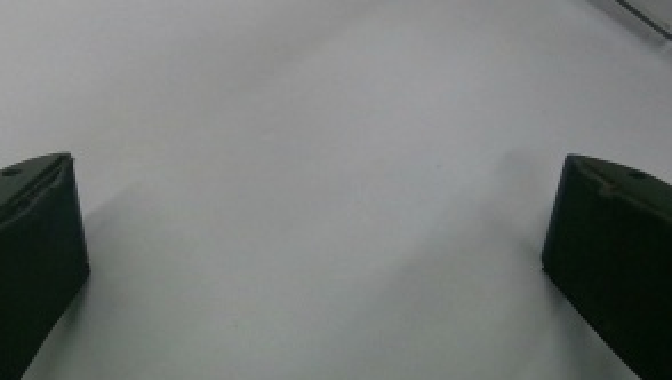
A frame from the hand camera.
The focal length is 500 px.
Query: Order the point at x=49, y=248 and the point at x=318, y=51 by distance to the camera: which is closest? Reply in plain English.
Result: The point at x=49, y=248 is in front.
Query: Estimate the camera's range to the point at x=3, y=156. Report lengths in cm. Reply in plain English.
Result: Looks like 10.0 centimeters.
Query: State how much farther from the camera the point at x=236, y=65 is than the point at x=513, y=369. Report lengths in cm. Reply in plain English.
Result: The point at x=236, y=65 is farther by 2.0 centimeters.
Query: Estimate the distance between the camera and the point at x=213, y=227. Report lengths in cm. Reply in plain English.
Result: It's roughly 9.9 centimeters from the lens.
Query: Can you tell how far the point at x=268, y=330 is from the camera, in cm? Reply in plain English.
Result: Looks like 9.2 centimeters.
